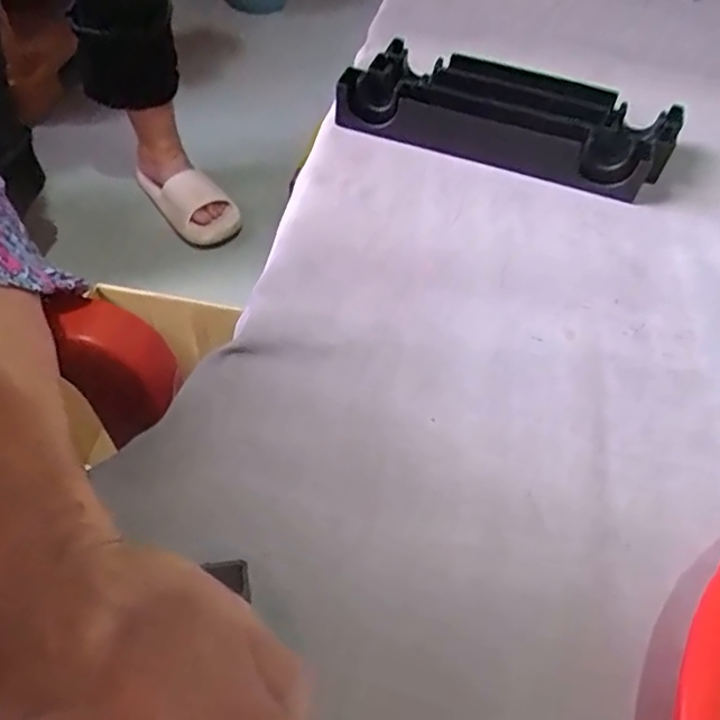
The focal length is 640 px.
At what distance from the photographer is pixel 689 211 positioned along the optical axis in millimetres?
397

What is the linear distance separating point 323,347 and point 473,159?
0.19 meters

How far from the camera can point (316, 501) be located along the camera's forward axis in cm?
25.7

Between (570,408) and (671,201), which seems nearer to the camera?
(570,408)

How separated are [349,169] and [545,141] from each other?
12.0cm

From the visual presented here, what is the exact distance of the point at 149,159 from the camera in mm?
1090

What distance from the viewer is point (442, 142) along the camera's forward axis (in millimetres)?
406

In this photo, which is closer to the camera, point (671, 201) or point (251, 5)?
point (671, 201)

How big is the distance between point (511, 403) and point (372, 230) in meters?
0.13

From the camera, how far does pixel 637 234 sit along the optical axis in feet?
1.23

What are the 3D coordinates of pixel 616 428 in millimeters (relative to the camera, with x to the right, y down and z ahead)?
(117, 32, 291)

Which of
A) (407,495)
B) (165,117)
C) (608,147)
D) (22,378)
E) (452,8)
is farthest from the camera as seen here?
(165,117)

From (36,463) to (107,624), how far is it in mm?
66

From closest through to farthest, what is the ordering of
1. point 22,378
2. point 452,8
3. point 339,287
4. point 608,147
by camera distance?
point 22,378, point 339,287, point 608,147, point 452,8

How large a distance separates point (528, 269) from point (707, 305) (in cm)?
9.7

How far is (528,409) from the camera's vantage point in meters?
0.29

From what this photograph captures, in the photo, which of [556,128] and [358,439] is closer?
[358,439]

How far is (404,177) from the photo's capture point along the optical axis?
39.1 cm

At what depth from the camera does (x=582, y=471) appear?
0.27m

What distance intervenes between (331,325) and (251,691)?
6.88 inches

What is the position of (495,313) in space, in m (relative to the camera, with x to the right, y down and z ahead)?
(0.070, -0.024, 0.330)

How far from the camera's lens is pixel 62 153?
1209mm

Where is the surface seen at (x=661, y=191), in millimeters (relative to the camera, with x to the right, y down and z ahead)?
(191, -107, 404)
